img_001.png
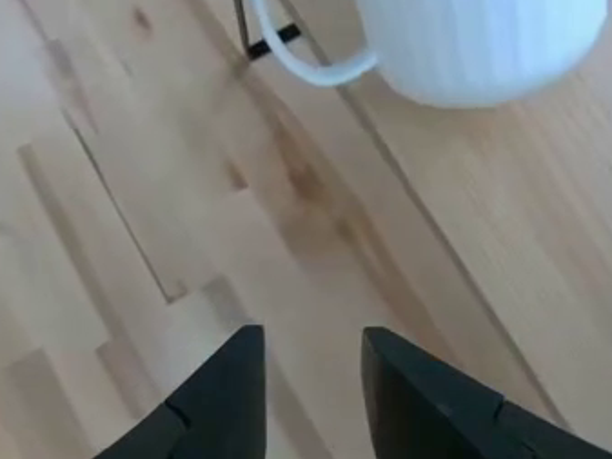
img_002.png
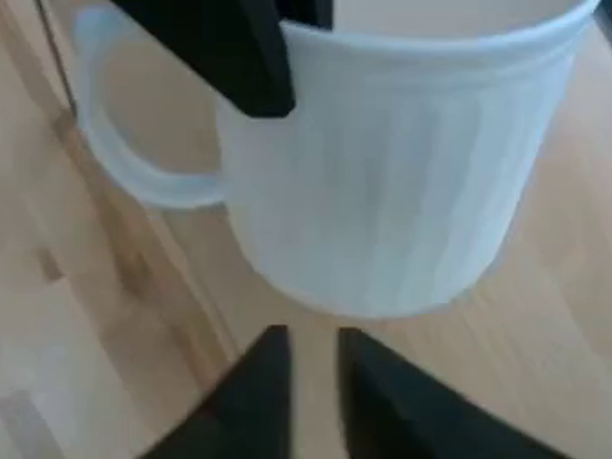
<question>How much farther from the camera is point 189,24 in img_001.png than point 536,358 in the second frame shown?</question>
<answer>22.0 cm</answer>
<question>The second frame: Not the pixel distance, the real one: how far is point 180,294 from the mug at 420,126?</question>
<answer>25.0 cm</answer>
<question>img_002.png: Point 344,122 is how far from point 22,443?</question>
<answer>27.9 cm</answer>
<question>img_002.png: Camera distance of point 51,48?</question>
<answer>34.7 cm</answer>
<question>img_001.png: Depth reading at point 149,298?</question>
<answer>39.2 cm</answer>
